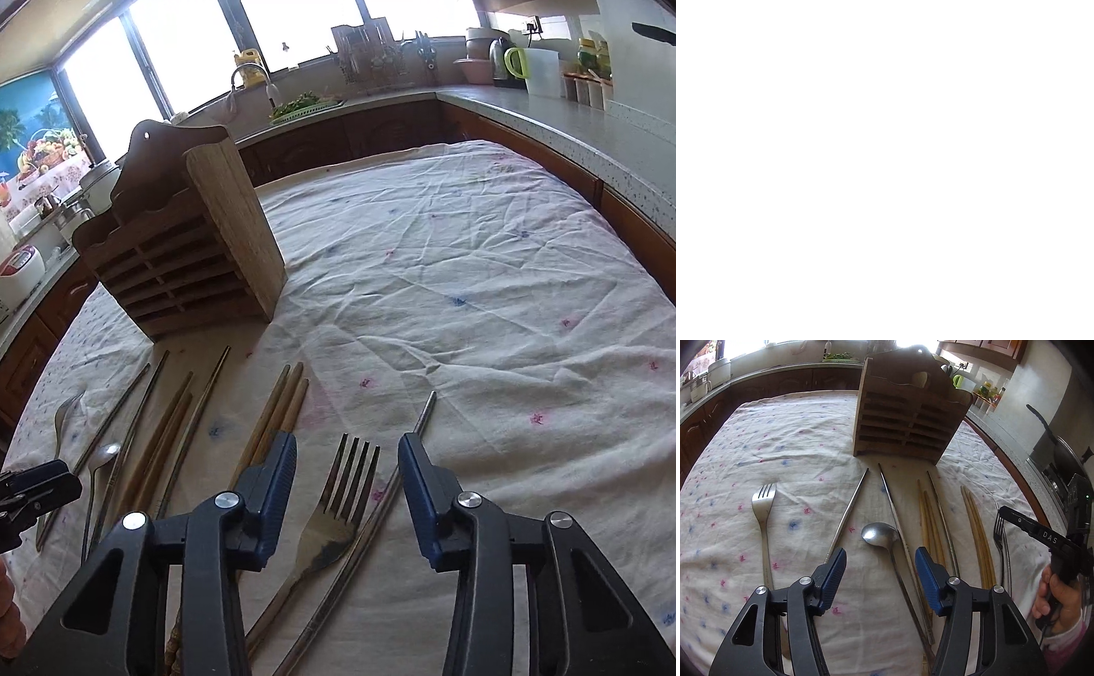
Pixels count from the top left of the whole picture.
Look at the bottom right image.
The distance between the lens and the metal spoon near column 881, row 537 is 0.149 meters.
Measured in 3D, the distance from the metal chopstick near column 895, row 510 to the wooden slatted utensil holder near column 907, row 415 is 0.122 meters.
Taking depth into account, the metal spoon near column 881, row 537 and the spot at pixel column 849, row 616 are 0.078 meters apart.
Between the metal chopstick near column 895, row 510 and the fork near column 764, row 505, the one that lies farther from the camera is the metal chopstick.
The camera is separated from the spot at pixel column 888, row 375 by 0.161 meters.
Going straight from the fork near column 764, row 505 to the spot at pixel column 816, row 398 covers 0.357 meters.
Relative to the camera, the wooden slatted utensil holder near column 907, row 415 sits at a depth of 0.174 meters.
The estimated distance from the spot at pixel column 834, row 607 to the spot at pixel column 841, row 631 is 0.022 meters.
